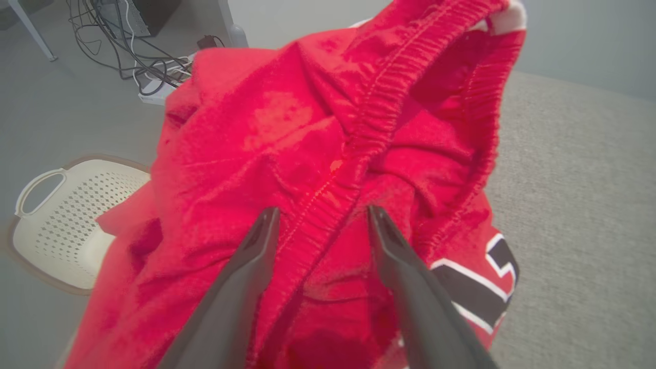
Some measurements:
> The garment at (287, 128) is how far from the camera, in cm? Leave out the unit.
11.5
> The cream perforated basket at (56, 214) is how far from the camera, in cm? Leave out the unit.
49.7
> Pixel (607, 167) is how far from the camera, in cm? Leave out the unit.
17.2
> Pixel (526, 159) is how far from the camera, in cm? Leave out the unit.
17.7
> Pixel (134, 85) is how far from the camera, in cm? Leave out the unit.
95.1
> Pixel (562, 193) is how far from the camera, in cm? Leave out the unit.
16.0
